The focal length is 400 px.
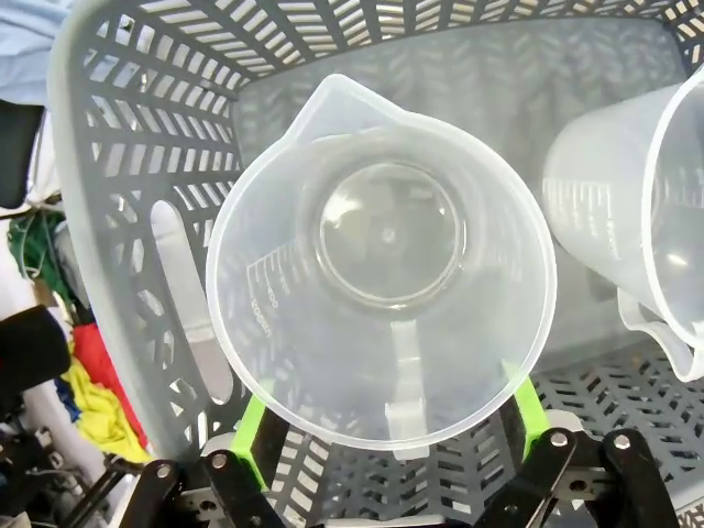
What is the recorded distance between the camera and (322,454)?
0.203m

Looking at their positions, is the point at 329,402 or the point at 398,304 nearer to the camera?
the point at 329,402

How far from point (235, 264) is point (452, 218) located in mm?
120

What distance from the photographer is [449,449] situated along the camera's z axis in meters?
0.181

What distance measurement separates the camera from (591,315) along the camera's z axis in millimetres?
207

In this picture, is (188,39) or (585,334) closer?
(188,39)

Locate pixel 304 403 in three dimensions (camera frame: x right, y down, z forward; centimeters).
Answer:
(-1.5, 4.0, 11.6)

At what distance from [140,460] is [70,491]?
1.217m

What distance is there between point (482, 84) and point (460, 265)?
0.316 feet

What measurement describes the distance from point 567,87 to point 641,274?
0.135 metres

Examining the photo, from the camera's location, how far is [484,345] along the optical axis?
127 mm

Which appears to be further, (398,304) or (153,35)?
(398,304)

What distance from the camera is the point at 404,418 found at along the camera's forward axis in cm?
11.5

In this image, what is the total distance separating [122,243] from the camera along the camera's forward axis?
4.53 inches

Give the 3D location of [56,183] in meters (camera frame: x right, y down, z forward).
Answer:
(-1.144, -0.335, 1.204)

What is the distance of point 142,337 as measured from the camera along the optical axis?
0.381 feet

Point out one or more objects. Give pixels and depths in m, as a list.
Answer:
- grey basket [121,165]: 0.118 m

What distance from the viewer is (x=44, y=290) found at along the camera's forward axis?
1.117 m
